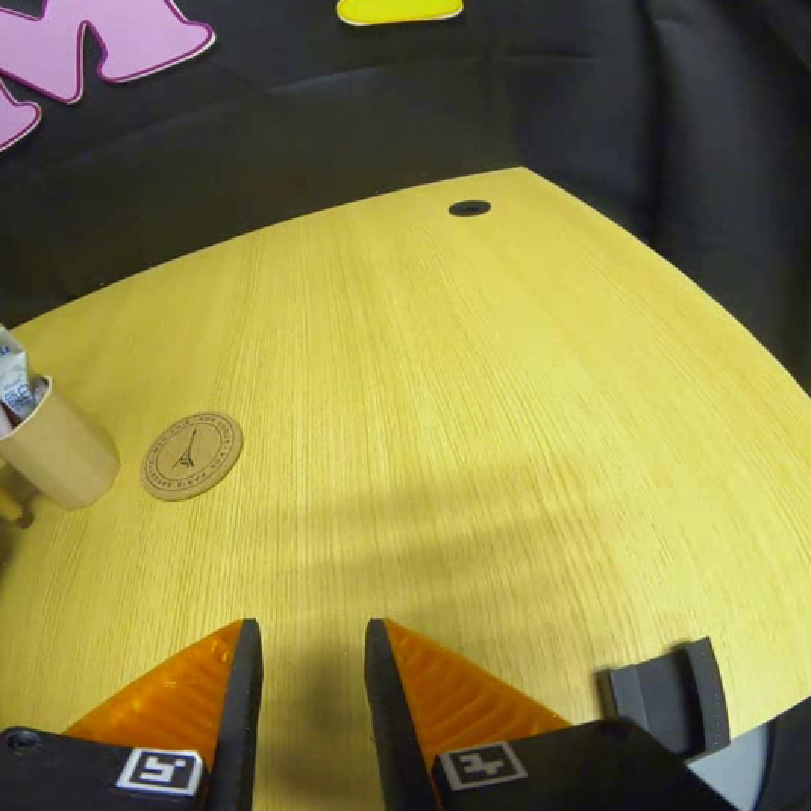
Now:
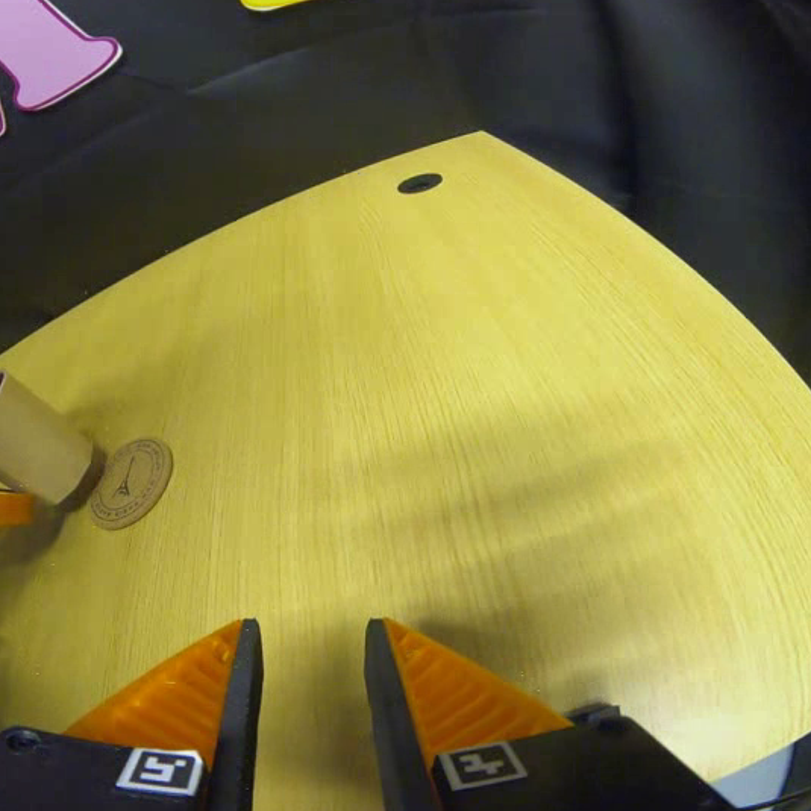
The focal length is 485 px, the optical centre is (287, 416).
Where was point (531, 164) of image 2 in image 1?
[572, 201]
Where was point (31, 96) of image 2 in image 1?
[115, 67]
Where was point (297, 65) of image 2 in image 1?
[374, 83]
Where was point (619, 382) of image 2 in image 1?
[662, 388]
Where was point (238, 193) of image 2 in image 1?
[292, 195]
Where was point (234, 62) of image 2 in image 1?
[316, 69]
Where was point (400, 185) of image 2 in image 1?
[451, 207]
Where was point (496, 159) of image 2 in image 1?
[540, 194]
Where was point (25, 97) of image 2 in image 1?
[109, 68]
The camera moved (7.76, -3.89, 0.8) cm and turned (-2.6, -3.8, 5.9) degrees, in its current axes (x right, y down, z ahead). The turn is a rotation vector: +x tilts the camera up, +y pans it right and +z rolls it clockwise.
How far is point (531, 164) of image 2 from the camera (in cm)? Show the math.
Match in image 1: (572, 201)
Lens distortion: too large to triangulate
Estimated depth ≈ 42.6 cm
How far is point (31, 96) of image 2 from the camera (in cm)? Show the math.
Match in image 1: (115, 67)
Lens distortion: too large to triangulate
Estimated depth ≈ 41.2 cm
